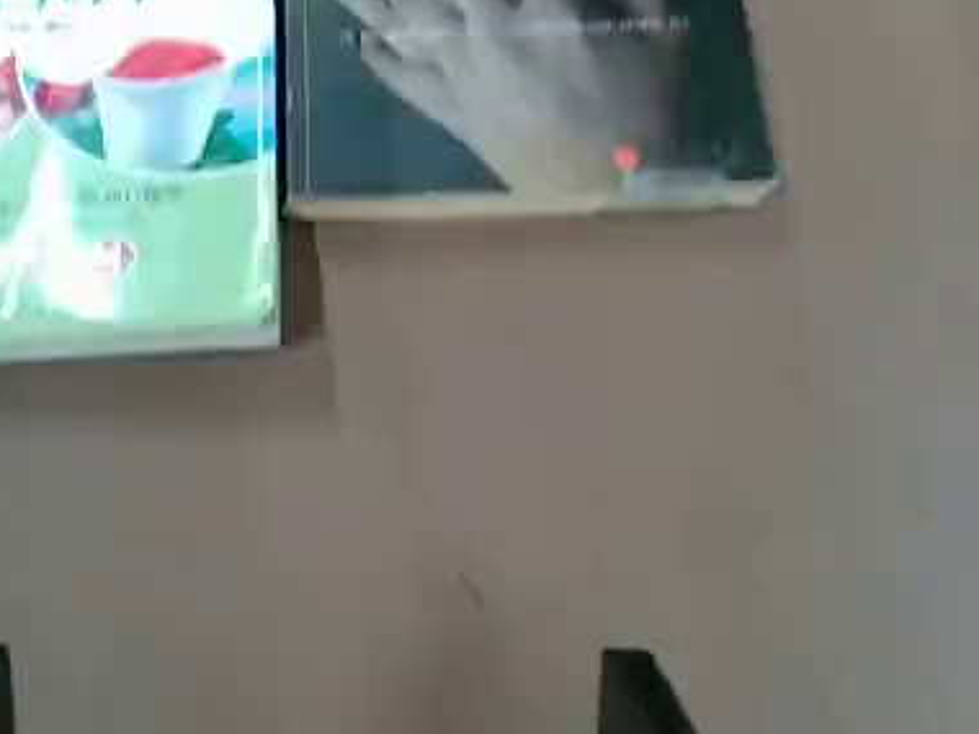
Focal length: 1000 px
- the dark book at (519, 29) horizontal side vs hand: right
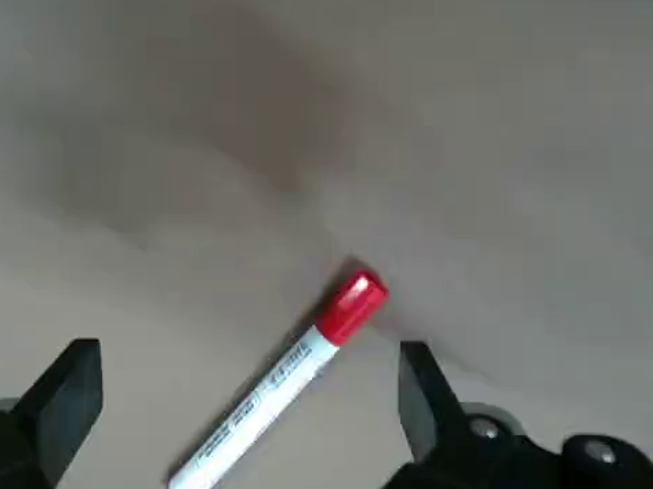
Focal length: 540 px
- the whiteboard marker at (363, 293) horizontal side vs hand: right
